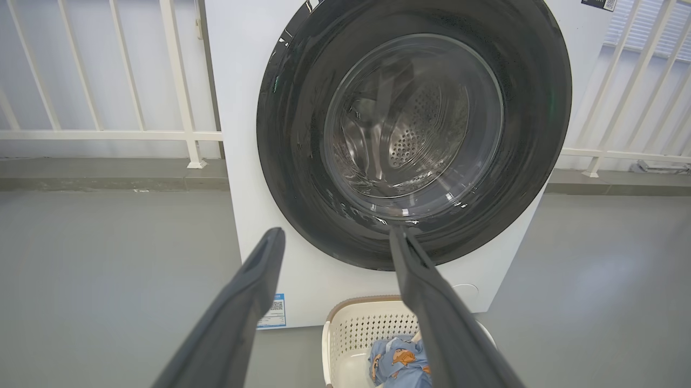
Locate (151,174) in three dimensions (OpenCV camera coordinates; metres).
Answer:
(-0.817, -0.062, 1.096)

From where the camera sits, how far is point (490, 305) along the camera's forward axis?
0.696 metres

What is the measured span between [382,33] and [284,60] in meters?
0.131

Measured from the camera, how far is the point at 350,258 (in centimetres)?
47.1

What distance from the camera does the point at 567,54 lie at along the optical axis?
1.153 ft

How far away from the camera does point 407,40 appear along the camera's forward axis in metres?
0.358

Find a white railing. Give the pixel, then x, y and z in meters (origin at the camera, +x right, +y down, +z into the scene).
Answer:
[108,134], at (-1.017, -0.235, 1.096)

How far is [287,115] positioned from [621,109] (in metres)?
1.777

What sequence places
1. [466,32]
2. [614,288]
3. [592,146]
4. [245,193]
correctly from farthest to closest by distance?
[592,146], [614,288], [245,193], [466,32]

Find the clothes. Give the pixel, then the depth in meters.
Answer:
(396, 361), 0.462 meters

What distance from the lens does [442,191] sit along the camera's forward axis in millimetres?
503

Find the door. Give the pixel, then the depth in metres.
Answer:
[291,134], 0.371 metres

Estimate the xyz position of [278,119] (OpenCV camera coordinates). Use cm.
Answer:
(-8.9, -9.3, 35.5)

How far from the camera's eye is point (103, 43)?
0.944m

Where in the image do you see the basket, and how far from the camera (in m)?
(351,328), 0.543 m

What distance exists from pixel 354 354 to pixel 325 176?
394mm

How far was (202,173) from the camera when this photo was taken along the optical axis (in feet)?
3.668

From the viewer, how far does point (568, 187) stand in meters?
1.368

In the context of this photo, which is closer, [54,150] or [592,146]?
[54,150]

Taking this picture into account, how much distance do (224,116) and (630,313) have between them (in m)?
1.105

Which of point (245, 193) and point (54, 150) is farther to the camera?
point (54, 150)
